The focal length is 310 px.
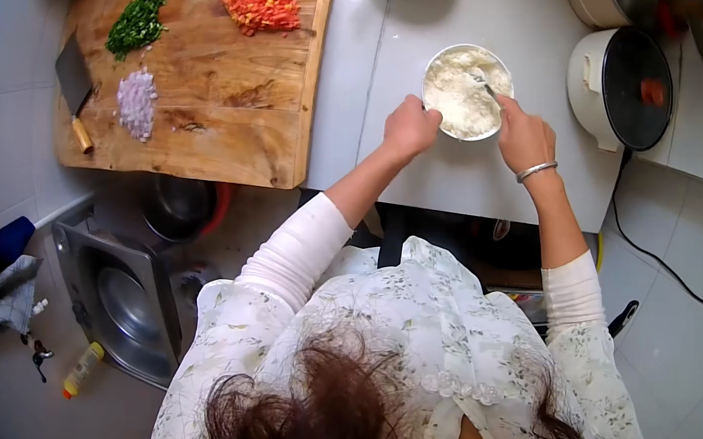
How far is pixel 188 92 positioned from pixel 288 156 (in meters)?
0.22

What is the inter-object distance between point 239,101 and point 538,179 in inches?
17.94

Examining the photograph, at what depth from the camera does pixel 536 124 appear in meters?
0.33

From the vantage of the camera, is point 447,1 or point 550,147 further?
point 447,1

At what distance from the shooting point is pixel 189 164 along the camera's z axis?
1.638 ft

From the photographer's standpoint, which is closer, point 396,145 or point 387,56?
point 396,145

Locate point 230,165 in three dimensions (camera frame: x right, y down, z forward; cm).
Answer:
(-21.0, -8.8, 49.7)

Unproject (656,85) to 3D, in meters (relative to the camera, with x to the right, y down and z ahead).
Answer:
(0.506, -0.223, 0.290)

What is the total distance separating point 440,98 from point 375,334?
0.35 meters

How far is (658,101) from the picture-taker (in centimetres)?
29.8

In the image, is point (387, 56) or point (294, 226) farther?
point (387, 56)

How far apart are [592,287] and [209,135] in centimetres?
61.4

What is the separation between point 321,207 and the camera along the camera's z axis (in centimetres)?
34.4

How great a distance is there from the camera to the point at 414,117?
37.2cm

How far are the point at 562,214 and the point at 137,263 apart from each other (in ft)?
2.48

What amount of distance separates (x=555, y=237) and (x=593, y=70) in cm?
29.7

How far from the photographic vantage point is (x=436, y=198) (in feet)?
1.76

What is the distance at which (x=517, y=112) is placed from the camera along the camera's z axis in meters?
0.34

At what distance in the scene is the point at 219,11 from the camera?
39.6cm

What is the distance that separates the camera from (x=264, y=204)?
132.5 centimetres

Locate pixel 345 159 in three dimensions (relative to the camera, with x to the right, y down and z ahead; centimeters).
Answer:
(-1.1, -10.4, 52.9)
